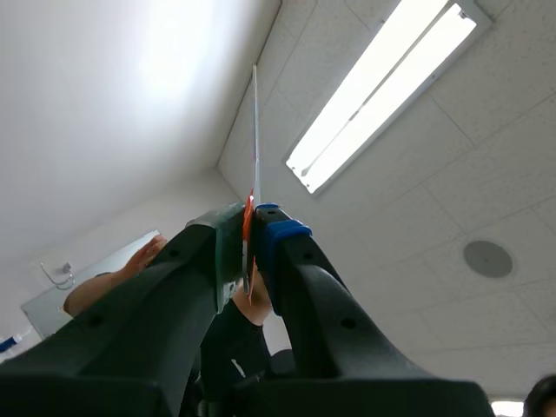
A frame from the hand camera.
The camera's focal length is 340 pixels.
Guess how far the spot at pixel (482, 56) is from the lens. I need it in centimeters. I'd say 114 cm.
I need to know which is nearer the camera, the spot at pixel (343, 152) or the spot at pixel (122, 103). The spot at pixel (122, 103) is closest.
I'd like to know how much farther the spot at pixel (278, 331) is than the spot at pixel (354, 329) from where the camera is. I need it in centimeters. About 229 cm further away.
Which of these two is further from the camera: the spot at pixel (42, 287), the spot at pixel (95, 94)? The more distant is the spot at pixel (42, 287).
